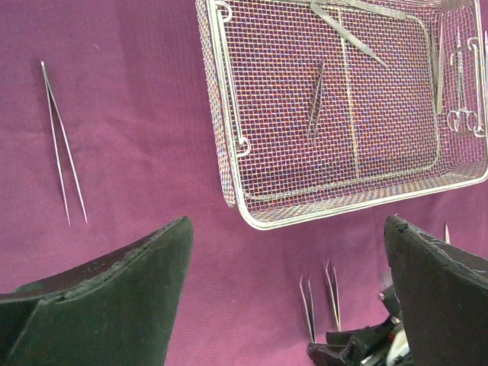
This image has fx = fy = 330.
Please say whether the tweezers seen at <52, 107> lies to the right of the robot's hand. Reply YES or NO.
NO
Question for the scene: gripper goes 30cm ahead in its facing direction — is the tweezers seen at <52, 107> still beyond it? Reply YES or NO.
NO
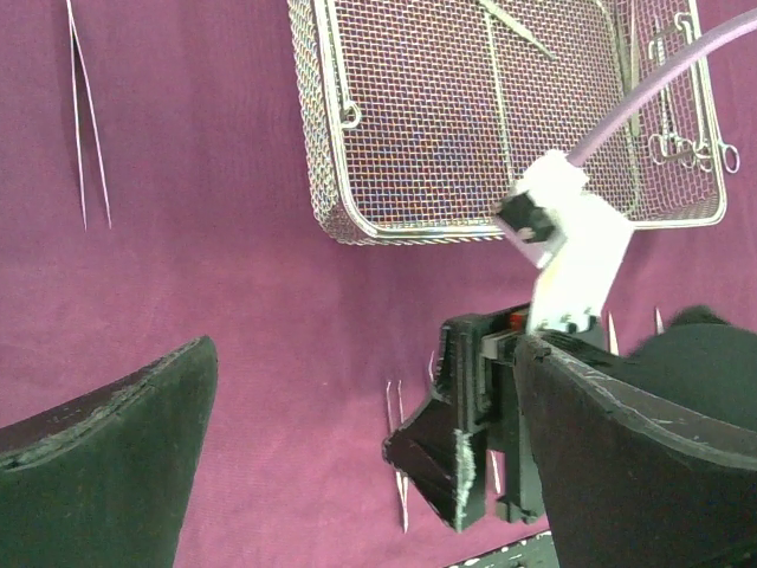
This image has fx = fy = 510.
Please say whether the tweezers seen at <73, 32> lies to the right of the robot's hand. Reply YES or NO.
NO
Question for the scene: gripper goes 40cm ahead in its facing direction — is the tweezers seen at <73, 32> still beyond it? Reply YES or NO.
NO
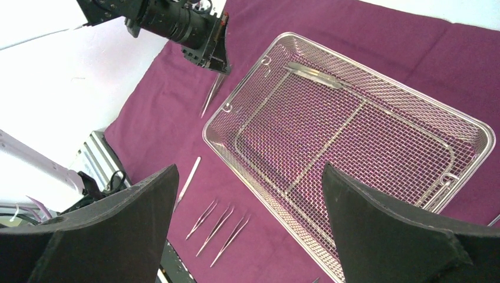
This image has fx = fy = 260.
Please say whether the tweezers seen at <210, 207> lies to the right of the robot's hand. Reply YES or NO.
NO
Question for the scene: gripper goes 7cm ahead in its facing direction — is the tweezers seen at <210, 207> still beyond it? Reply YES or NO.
YES
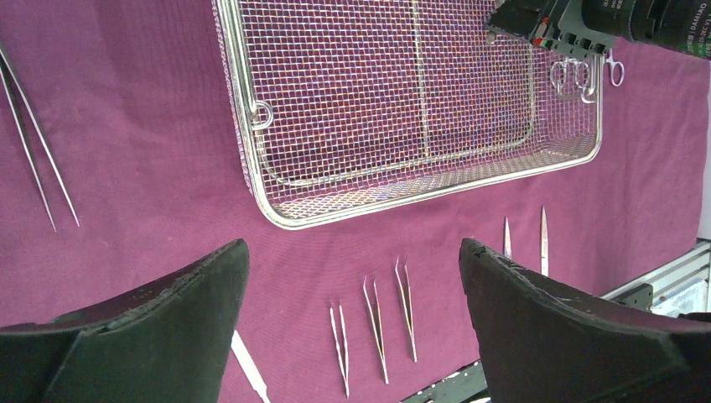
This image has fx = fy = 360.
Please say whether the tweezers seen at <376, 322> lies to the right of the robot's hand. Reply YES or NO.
YES
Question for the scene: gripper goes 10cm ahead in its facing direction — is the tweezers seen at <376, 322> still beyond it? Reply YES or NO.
NO
